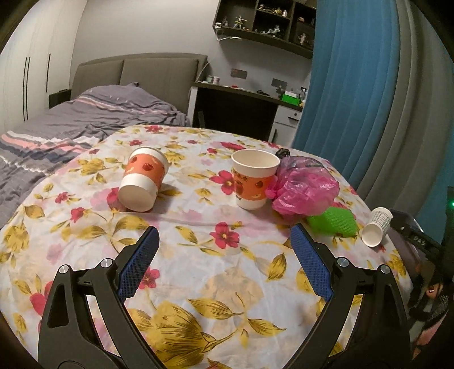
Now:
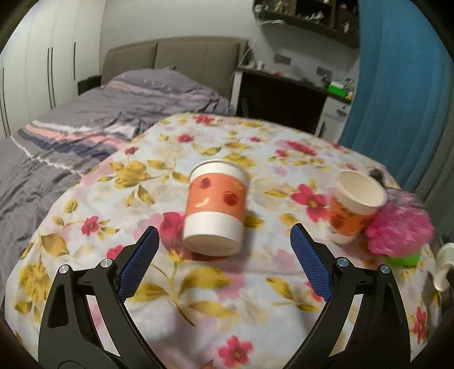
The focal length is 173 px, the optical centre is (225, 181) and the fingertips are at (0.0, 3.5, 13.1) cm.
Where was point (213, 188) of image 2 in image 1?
[137, 162]
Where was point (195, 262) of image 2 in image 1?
[126, 213]
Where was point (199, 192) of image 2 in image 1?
[130, 165]
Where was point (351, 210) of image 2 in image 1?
[245, 175]
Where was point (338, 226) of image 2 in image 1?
[241, 192]
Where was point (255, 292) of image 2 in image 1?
[166, 234]
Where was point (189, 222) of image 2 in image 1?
[121, 182]
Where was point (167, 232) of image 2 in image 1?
[112, 198]
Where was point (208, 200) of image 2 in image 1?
[133, 168]
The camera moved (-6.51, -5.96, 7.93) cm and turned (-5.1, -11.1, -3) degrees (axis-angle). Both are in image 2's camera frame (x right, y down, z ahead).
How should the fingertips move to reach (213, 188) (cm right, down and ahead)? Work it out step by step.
In image 1: (137, 162)
Lens distortion: too large to triangulate
Depth ≈ 15.8 cm
Right of the camera = (x - centre x) × depth / focal length = (213 - 225) × 15.8 / 173 = -1.1 cm
Down from the camera = (y - centre y) × depth / focal length = (188 - 181) × 15.8 / 173 = 0.6 cm
From the fingertips = (right, down, depth) - fingertips = (-1.1, 0.6, 15.8) - (0.0, 3.5, 13.1) = (-1.1, -2.9, 2.7) cm
Would closing now pinch that exact spot? no
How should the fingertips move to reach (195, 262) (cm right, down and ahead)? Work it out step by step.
In image 1: (126, 213)
Lens distortion: large, but it has little effect on this depth
Without the rotation = (126, 213) rotated by (5.1, 11.1, 3) degrees = (166, 191)
Shift in y = 191 - 262 = -71 px
Pixels from centre = 191 - 181 = 10 px
Depth = (focal length × move down - pixels from centre × move ahead) / shift = (173 × (-5.96) - 10 × 7.93) / (-71) = (-1031.08 - 79.3) / (-71) = -1110.38 / (-71) = 15.6 cm
Right of the camera ≈ -3.0 cm
Down from the camera ≈ 8.1 cm
From the fingertips = (right, down, depth) - fingertips = (-3.0, 8.1, 15.6) - (0.0, 3.5, 13.1) = (-3.0, 4.6, 2.5) cm
Would closing now pinch that exact spot? no
